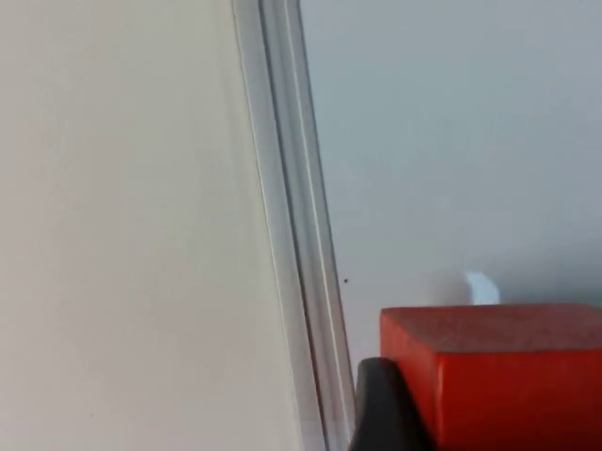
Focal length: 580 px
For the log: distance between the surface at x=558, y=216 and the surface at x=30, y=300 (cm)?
15.8 centimetres

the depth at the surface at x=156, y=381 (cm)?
17.0 centimetres

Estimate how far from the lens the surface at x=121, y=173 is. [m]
0.165 metres

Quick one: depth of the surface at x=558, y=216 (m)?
0.180 metres

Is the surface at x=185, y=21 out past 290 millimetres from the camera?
No

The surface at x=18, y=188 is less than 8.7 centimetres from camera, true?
No

